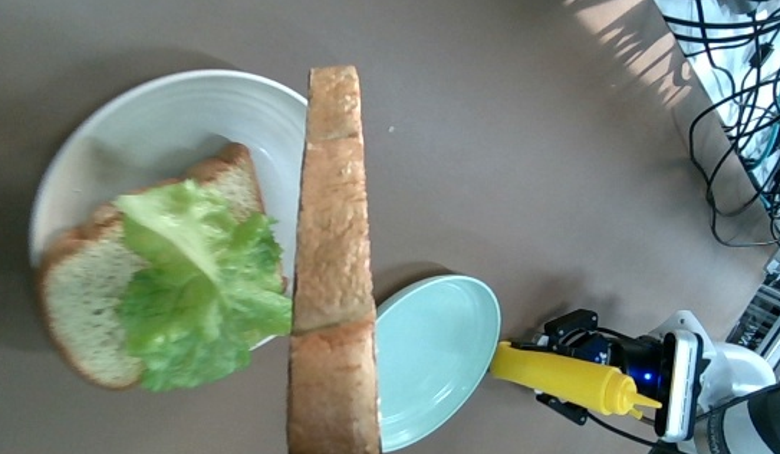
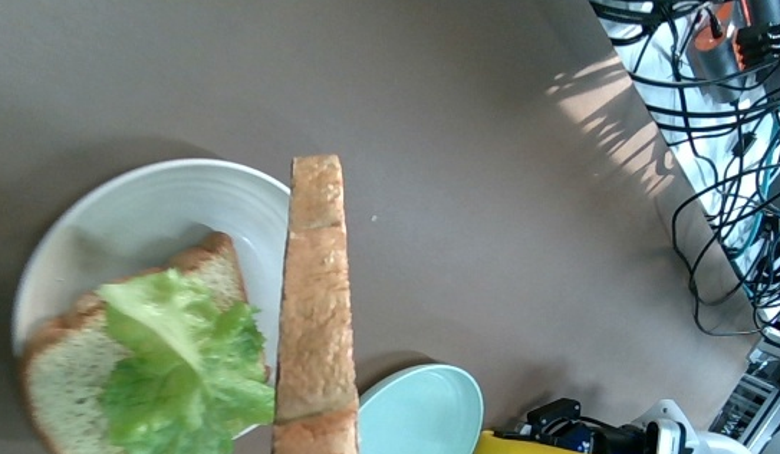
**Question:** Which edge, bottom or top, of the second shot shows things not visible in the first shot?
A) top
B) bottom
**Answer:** A

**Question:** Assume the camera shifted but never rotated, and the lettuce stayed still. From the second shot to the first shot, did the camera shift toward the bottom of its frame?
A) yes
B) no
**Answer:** A

